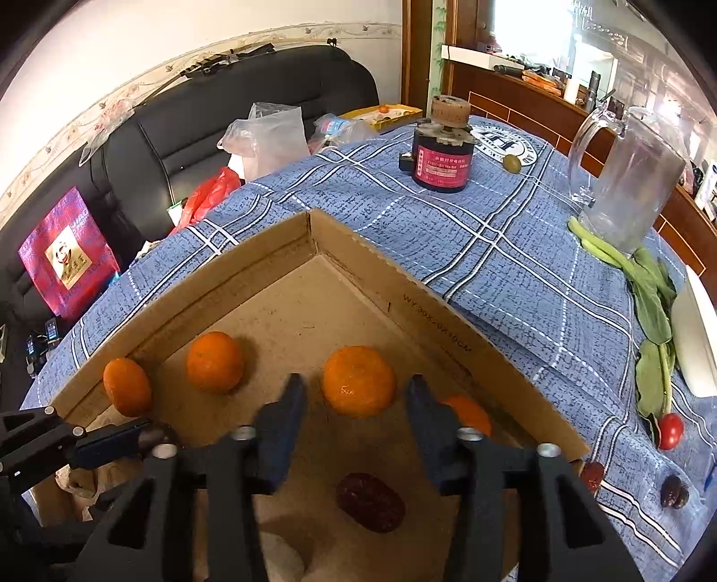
Taking depth into account, the surface at [517, 309] and the open cardboard box at [251, 269] are 0.17 m apart.
Taking depth into account, the orange at [359, 387] and the surface at [248, 373] are 0.07 m apart.
Taking depth into account, the red-labelled jar at [442, 152] and the red date at [371, 502] are 0.25 m apart.
Taking depth into account, the surface at [167, 228] and the surface at [359, 285] are 0.87 m apart.
Taking depth into account, the surface at [494, 120] and the surface at [416, 318] are 0.46 m apart.
